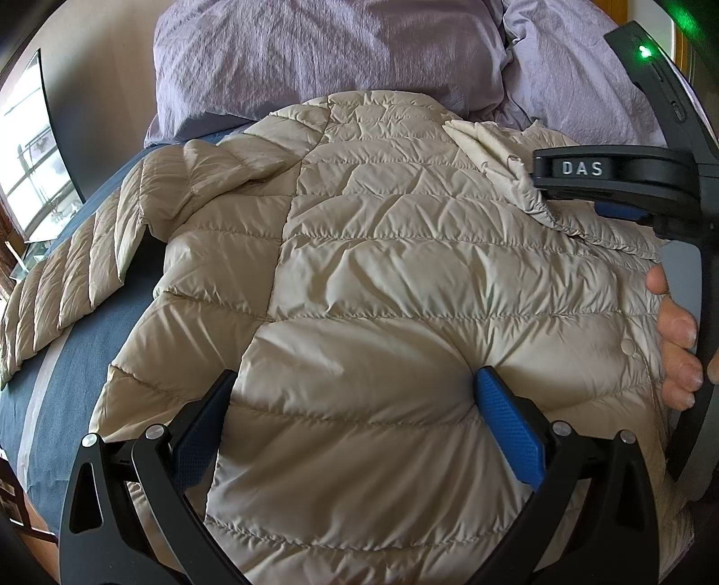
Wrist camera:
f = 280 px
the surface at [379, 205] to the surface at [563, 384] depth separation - 70 millimeters.
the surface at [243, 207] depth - 155 millimeters.
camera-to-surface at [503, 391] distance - 78 millimeters.
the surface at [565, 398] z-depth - 80 millimeters.
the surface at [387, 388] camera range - 89 millimeters.
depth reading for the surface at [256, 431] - 81 millimeters.
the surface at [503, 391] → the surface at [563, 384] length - 33 millimeters.
